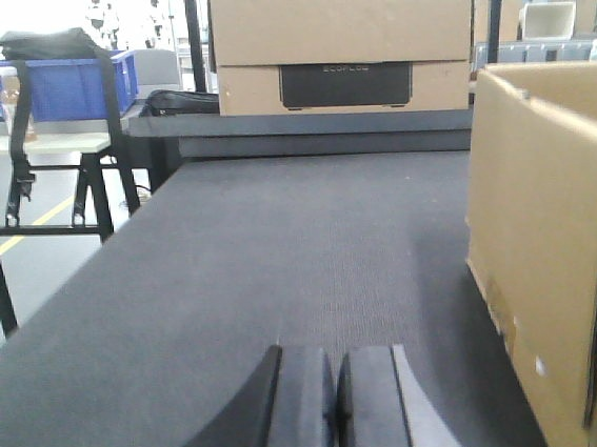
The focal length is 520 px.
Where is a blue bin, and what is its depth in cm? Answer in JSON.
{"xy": [74, 84], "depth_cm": 143.8}
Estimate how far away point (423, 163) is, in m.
0.927
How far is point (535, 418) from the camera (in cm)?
33.9
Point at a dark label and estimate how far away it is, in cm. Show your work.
Position in the image: (345, 86)
Edge pixels: (281, 87), (411, 83)
Apparent size = sqrt((411 - 281)^2 + (87 - 83)^2) = 130 px
Real size: about 24.2 cm
Distance = focal length * real size / apparent size = 520 * 24.2 / 130 = 96.8 cm
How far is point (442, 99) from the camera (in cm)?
98.8
